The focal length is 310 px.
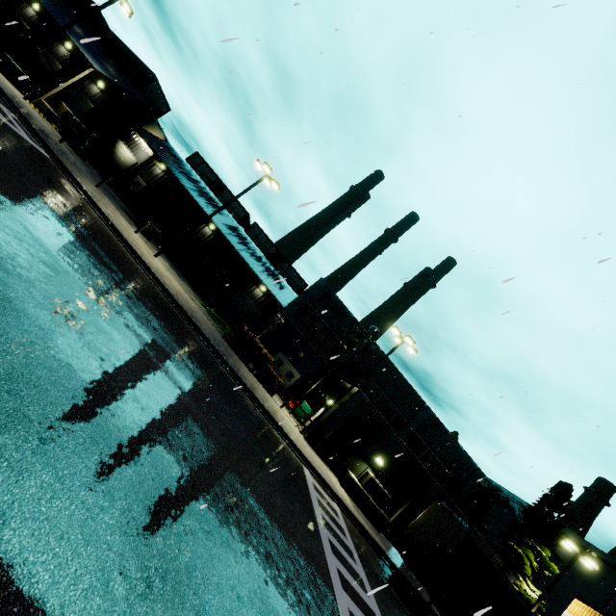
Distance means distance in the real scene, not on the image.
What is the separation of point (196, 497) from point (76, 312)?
179 inches

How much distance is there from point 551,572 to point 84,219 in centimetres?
5748

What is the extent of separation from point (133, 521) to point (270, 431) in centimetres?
1123

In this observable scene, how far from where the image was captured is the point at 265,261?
1430 inches

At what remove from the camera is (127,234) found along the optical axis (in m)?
17.8

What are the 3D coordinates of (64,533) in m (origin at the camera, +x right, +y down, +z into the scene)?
(-2.45, 2.27, 3.10)

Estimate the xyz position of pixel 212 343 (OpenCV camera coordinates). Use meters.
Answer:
(-5.04, 1.85, 16.22)

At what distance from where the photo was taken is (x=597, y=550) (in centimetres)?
3472

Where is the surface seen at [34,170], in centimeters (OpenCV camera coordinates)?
(-1027, -514, 1155)

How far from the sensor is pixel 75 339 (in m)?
5.81

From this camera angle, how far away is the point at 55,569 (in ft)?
9.21

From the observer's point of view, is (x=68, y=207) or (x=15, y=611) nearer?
(x=15, y=611)

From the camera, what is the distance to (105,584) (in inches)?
122

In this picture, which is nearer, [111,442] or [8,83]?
[111,442]

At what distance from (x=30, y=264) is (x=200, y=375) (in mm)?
6197

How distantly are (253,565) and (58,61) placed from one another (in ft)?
148

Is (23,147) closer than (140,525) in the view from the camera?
No

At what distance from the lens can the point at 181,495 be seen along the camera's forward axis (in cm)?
520

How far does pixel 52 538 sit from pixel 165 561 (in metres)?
1.53

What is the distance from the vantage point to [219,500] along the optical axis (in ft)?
20.2

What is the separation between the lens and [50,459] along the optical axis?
3557mm

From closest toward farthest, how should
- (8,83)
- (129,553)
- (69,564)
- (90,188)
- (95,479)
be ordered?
1. (69,564)
2. (129,553)
3. (95,479)
4. (90,188)
5. (8,83)

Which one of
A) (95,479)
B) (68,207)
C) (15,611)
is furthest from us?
(68,207)
